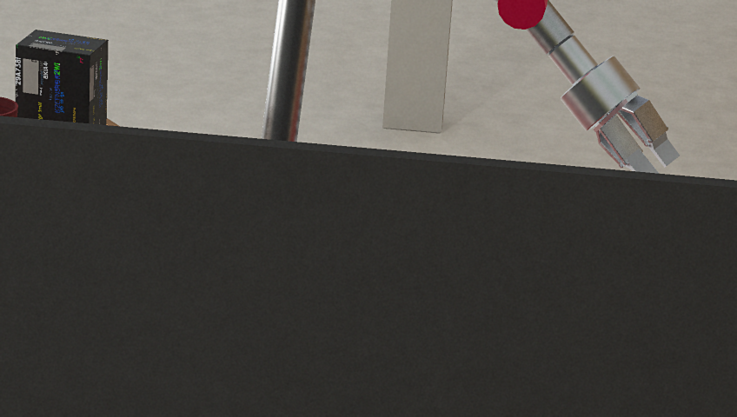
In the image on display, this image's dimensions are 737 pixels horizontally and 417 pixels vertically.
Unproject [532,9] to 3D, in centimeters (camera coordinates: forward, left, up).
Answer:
(282.6, -19.7, 23.9)

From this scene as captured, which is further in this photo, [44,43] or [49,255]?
[44,43]

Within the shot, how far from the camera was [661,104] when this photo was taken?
6.19m

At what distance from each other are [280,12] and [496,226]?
62.8 centimetres

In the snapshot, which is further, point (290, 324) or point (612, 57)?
point (612, 57)

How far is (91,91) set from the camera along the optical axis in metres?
2.93

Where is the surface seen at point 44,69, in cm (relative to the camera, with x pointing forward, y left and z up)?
(292.5, 40.2, 17.2)

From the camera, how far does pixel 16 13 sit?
655.3cm

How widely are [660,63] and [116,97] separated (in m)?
1.54

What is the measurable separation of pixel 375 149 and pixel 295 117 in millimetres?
588

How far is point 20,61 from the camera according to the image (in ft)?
9.61

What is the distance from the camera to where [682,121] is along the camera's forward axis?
19.939 feet

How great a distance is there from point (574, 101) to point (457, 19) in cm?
396.0

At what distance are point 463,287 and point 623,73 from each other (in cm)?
58.5

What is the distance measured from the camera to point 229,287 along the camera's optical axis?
2.35 metres

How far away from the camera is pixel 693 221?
2287mm

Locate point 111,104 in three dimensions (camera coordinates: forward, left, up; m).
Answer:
(5.922, 0.646, 0.261)

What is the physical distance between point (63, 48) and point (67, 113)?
0.270 feet

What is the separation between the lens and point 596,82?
2805 millimetres

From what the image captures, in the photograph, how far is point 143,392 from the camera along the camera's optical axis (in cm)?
240.5
